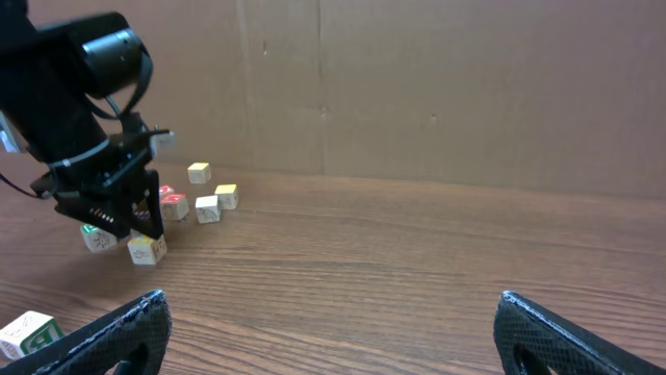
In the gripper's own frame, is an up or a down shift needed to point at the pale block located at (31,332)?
down
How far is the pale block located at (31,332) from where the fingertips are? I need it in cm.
32.7
